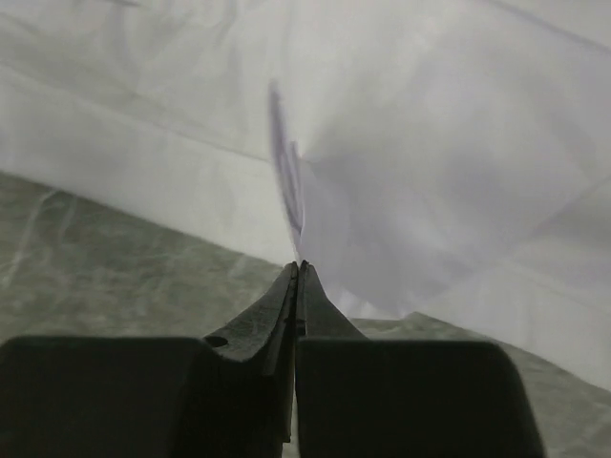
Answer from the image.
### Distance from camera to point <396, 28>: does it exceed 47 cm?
No

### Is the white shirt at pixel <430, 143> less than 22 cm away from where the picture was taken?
No

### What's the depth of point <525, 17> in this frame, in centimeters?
25.8 cm

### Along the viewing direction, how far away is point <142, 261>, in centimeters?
33.8 cm

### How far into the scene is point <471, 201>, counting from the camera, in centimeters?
29.0 cm

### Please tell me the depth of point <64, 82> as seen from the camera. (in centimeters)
30.8 cm

